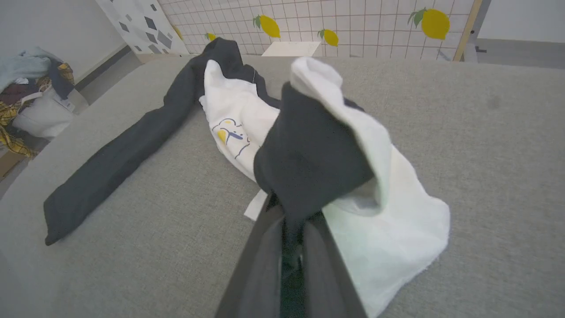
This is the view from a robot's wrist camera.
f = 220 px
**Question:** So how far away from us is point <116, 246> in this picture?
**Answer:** About 24.4 centimeters from the camera.

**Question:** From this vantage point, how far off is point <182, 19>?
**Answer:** Its depth is about 104.5 centimeters.

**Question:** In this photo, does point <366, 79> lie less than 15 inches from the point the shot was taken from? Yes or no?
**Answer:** yes

